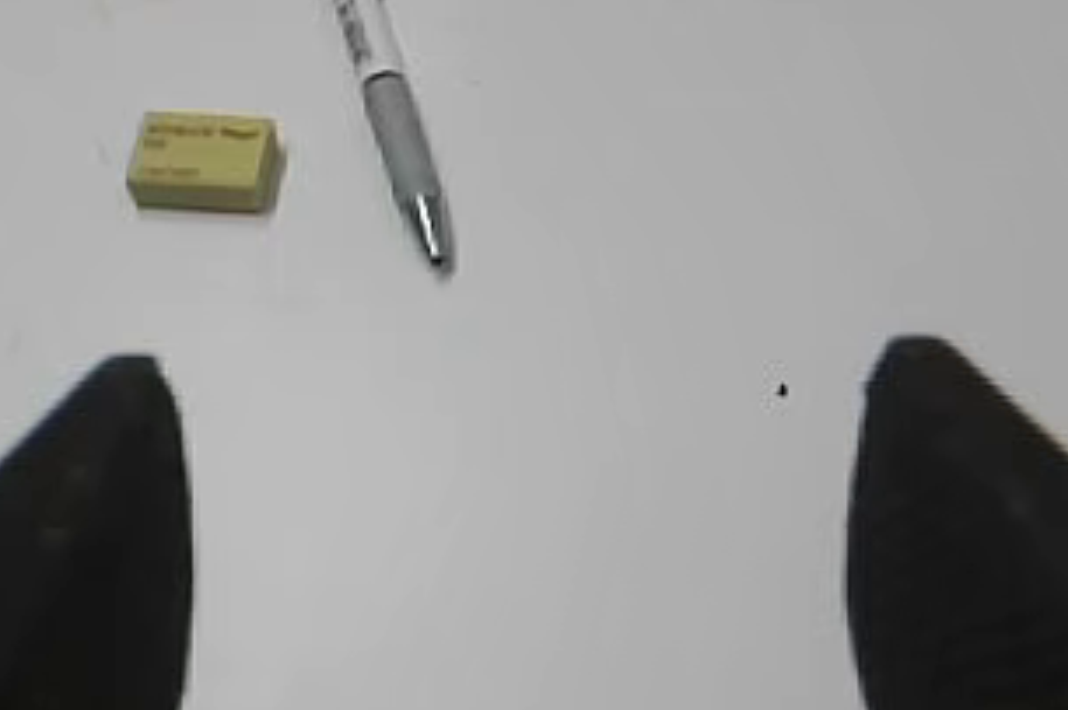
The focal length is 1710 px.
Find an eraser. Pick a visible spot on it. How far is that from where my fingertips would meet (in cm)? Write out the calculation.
Where the fingertips would meet: pixel (527, 488), depth ≈ 12.1 cm
Eraser: pixel (190, 159), depth ≈ 38.5 cm
Ahead = object depth - fingertip depth = 38.5 - 12.1 = 26.4 cm
Right of the fingertips ≈ -7.8 cm
Down from the fingertips ≈ -1.9 cm
Straight-line distance = √(ahead² + right² + down²) = √(26.4² + (-7.8)² + (-1.9)²) = 27.6 cm
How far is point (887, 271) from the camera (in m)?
0.372
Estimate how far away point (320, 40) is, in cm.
41.8
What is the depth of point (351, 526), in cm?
34.2
